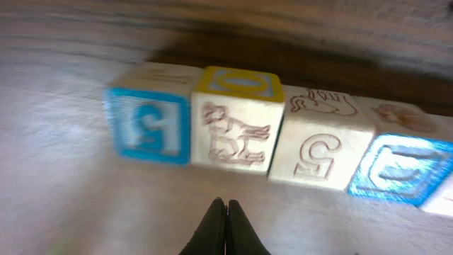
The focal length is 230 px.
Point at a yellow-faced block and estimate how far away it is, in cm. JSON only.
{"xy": [238, 103], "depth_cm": 7.1}
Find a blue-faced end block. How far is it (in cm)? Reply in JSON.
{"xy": [406, 163], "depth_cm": 7.5}
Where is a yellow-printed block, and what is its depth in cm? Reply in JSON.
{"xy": [225, 81], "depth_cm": 7.9}
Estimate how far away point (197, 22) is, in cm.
9.0
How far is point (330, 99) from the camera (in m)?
0.09
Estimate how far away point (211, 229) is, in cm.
6.7
